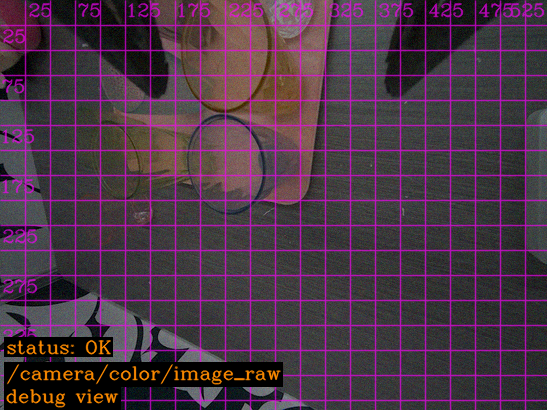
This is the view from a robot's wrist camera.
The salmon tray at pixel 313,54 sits 29 cm from the camera.
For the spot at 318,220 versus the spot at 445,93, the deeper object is the spot at 318,220.
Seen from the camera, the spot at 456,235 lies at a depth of 27 cm.
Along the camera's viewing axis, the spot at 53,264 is 74 cm out.
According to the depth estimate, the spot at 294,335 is 39 cm from the camera.
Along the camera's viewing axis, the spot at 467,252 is 27 cm out.
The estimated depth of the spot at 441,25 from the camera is 7 cm.
